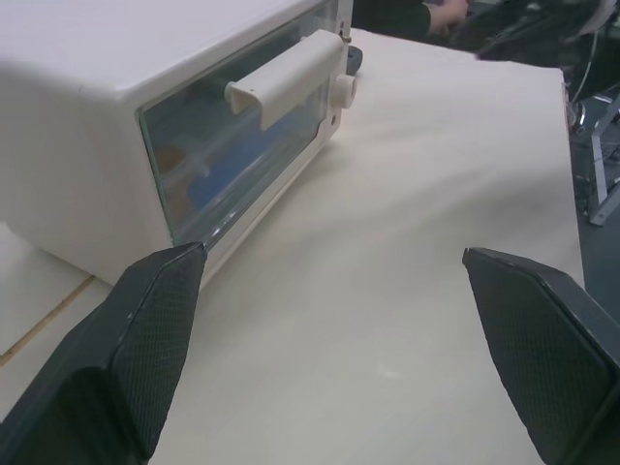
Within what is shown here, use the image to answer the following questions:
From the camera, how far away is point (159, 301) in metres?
0.07

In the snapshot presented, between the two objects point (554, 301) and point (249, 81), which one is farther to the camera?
point (249, 81)

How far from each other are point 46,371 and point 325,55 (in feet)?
0.86

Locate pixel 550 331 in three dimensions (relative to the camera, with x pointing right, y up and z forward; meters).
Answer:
(0.043, -0.017, 0.068)

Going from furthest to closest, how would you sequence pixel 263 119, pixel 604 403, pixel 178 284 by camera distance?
pixel 263 119 → pixel 178 284 → pixel 604 403

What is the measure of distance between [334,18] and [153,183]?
236 millimetres

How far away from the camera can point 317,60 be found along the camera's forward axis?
0.848 ft

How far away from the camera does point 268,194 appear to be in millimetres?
339

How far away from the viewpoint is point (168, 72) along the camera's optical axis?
0.18m

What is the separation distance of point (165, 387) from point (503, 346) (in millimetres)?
71

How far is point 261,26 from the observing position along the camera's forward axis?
0.23 m

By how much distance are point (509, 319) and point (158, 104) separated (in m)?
0.17

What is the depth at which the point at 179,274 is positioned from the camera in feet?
0.27

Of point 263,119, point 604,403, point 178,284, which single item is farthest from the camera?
point 263,119

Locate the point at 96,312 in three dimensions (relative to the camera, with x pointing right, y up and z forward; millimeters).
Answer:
(-36, -13, 65)

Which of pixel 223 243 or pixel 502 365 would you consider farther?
pixel 223 243

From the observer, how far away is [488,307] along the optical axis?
90 mm

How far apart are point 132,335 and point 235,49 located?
0.19m

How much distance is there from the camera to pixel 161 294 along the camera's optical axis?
7.2 centimetres

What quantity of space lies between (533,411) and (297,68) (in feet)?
0.74

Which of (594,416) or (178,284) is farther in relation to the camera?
(178,284)

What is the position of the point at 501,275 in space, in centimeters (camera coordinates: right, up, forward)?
(4.2, -0.9, 8.4)

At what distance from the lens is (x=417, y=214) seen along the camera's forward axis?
1.358 feet
